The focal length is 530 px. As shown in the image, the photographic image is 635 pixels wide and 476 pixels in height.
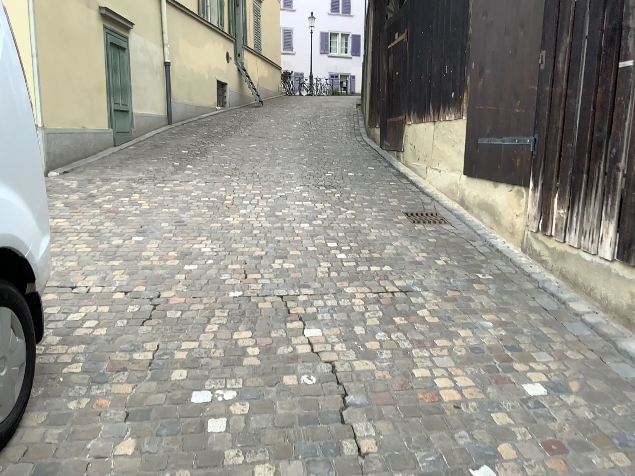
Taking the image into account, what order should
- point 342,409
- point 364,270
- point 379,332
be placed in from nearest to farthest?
point 342,409 < point 379,332 < point 364,270

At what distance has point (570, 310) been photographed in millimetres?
3410

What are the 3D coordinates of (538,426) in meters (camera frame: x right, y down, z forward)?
(0.96, 0.80, 2.25)

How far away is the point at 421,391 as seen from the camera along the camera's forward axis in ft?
8.13

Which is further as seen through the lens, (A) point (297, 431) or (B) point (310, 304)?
(B) point (310, 304)

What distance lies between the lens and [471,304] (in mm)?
3441

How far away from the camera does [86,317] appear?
310 cm

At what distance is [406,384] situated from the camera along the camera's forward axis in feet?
8.31

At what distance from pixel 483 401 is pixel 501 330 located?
796 mm

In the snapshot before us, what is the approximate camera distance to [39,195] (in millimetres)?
2482

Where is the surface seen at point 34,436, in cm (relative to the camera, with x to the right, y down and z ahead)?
(-111, 79, 212)

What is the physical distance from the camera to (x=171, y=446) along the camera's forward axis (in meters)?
2.07

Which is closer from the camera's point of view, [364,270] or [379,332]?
[379,332]

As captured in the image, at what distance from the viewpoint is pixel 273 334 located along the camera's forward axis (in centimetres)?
300

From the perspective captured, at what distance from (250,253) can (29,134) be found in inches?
85.5

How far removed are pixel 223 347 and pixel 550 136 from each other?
2.81 metres

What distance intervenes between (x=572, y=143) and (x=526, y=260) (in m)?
1.07

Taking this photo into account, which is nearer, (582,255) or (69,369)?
(69,369)

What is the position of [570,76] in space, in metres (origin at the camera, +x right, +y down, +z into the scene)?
(1.78, -1.11, 3.63)

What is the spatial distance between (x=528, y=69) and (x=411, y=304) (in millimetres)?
2247

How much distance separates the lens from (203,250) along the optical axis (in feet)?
14.4

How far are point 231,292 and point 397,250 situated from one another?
63.1 inches

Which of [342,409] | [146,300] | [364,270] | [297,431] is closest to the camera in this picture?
[297,431]
